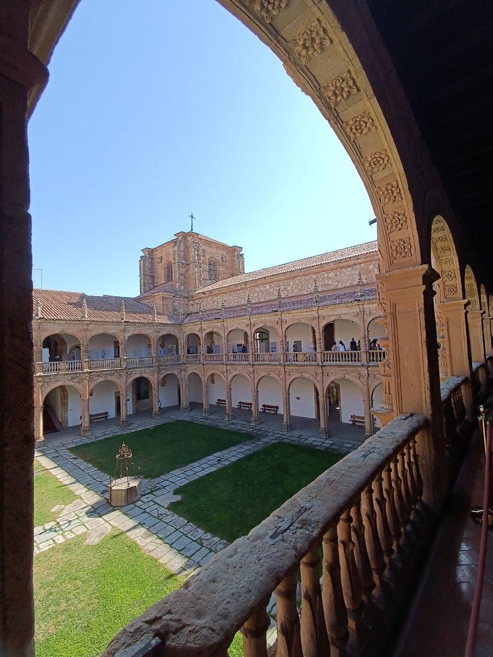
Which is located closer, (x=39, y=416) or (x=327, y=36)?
(x=327, y=36)

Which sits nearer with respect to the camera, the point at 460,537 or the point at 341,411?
the point at 460,537

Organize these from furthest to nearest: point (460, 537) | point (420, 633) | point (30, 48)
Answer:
1. point (460, 537)
2. point (420, 633)
3. point (30, 48)

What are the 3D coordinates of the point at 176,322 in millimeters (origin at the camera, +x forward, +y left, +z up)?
(26375, 5830, 522)

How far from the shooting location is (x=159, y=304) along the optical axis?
1091 inches

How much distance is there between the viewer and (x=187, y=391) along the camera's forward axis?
26.6 meters

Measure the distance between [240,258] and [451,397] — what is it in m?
32.5

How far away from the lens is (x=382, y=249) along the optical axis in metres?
4.15

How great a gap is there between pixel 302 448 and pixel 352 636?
1459 centimetres

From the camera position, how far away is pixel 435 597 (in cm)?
226

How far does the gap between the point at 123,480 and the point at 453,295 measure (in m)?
12.0

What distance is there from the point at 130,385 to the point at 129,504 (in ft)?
50.7

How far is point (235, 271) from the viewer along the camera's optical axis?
35875 mm

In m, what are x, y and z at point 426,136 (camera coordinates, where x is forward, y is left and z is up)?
(4.23, -2.40, 2.55)

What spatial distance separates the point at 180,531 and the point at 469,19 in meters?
11.2

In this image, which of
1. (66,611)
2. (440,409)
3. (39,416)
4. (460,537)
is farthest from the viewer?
(39,416)

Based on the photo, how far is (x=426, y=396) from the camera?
12.2 feet

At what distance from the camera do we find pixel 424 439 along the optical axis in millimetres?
3582

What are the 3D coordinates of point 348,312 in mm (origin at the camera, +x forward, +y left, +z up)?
(16828, -5399, 854)

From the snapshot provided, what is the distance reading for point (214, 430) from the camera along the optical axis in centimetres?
1973

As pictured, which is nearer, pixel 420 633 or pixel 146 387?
pixel 420 633

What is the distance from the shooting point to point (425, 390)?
3.71 meters

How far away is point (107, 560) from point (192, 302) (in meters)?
23.1
